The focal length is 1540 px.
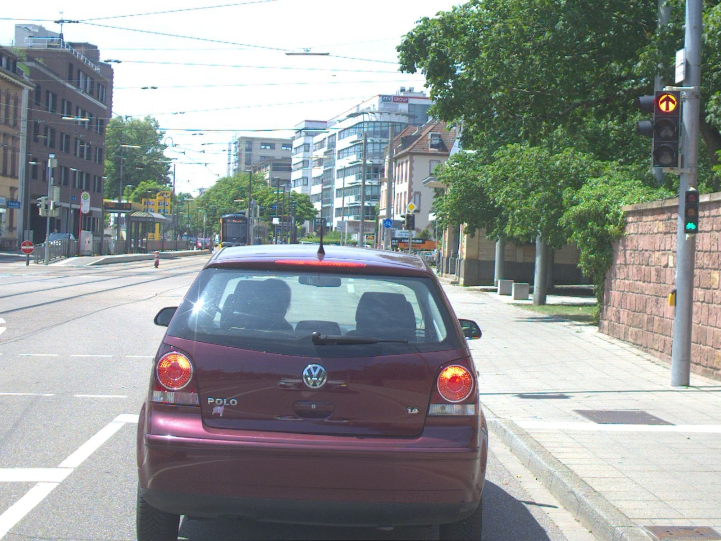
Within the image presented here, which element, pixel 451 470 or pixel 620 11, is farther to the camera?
pixel 620 11

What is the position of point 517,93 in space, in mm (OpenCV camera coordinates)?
(3130, -3491, 30752)

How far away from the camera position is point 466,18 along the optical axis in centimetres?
2762

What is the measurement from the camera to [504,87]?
27.6m

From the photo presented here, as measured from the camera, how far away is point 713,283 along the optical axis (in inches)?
729

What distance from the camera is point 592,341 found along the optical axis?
23.3 meters

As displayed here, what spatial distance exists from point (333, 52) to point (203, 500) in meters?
54.0

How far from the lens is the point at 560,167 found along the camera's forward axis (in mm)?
42694

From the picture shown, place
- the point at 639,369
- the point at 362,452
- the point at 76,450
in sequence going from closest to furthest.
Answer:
the point at 362,452 < the point at 76,450 < the point at 639,369

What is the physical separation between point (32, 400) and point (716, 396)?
681 centimetres

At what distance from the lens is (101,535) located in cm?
774

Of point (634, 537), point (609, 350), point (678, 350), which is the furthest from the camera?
point (609, 350)

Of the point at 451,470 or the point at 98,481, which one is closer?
the point at 451,470

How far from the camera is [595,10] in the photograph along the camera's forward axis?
25650 millimetres

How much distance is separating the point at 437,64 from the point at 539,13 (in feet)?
10.8

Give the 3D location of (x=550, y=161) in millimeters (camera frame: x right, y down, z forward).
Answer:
(4989, -2835, 40456)

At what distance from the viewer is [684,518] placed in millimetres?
8114

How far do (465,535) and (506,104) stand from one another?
24.5 m

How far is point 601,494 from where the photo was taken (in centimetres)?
897

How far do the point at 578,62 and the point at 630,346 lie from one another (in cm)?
704

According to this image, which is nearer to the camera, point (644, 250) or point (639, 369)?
point (639, 369)

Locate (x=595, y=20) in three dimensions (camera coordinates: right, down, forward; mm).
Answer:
(3851, -4064, 25282)

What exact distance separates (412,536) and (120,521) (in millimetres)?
1811
